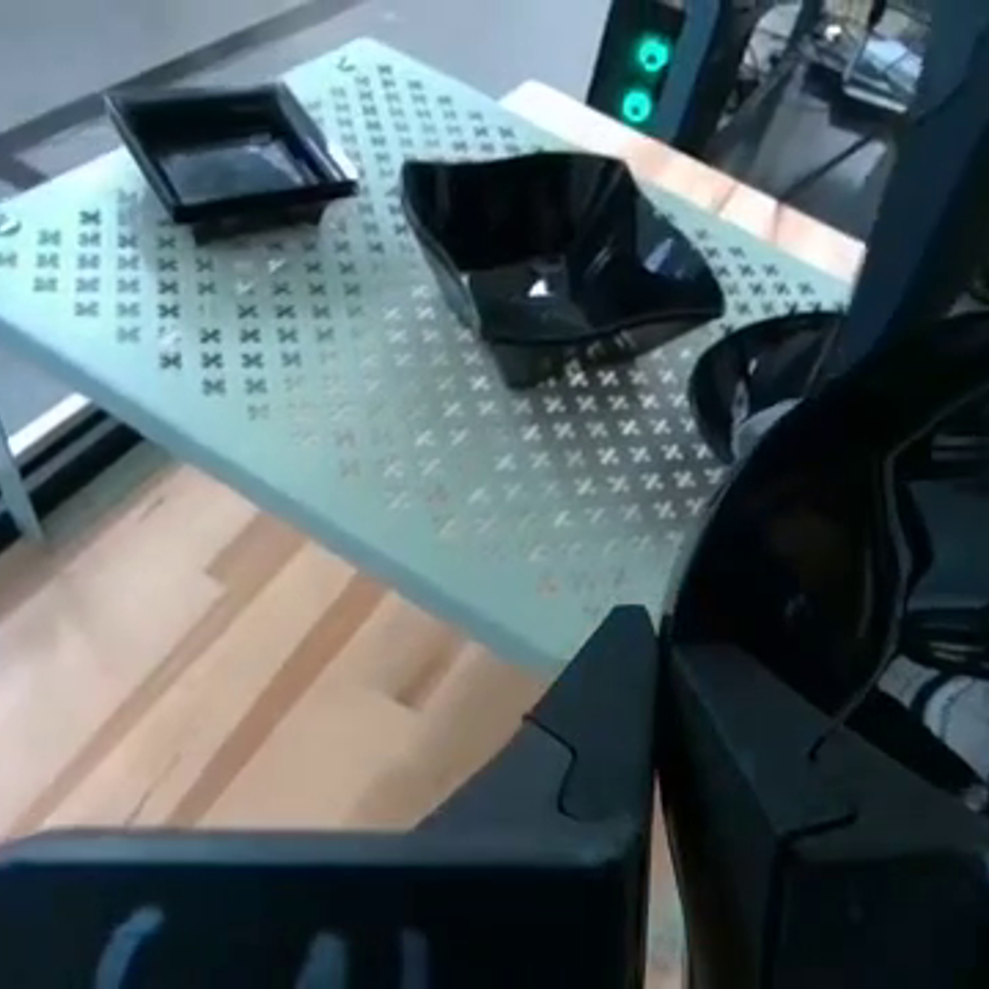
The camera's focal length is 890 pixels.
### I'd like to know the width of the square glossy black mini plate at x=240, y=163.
Approximately 6.6 cm.

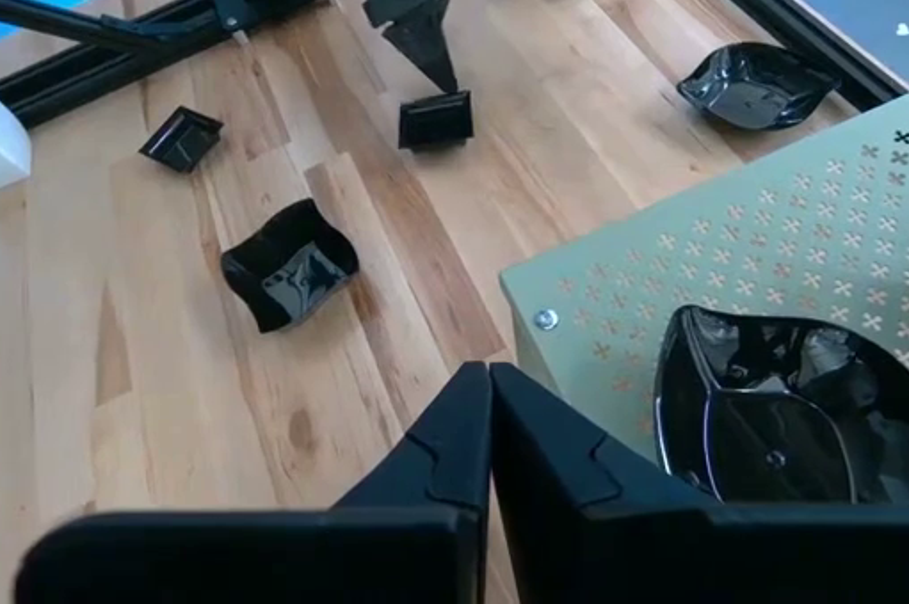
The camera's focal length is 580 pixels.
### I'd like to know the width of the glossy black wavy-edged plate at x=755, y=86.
Approximately 8.7 cm.

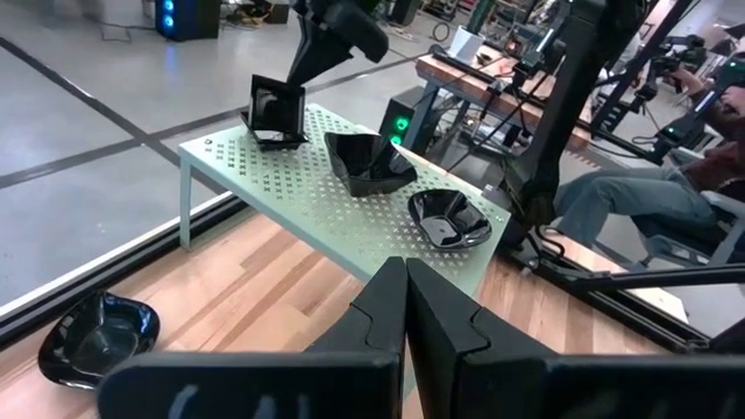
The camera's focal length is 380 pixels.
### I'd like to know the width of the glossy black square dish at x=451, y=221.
Approximately 7.7 cm.

